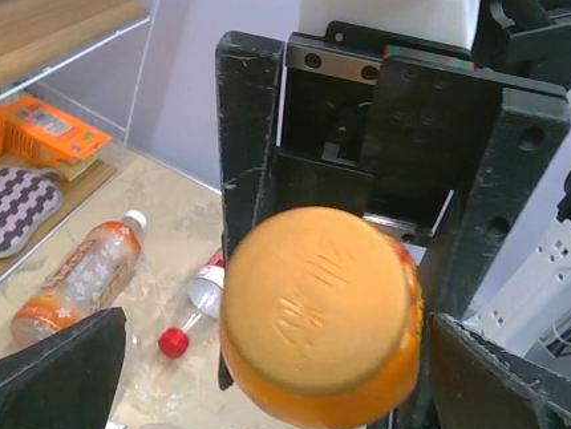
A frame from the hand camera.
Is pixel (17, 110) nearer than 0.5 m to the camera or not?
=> no
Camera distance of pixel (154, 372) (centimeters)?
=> about 56.7 cm
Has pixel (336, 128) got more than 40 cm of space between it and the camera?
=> no
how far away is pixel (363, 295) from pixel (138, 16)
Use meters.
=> about 0.597 m
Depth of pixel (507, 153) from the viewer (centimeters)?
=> about 16.2 cm
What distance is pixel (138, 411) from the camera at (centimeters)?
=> about 53.0 cm
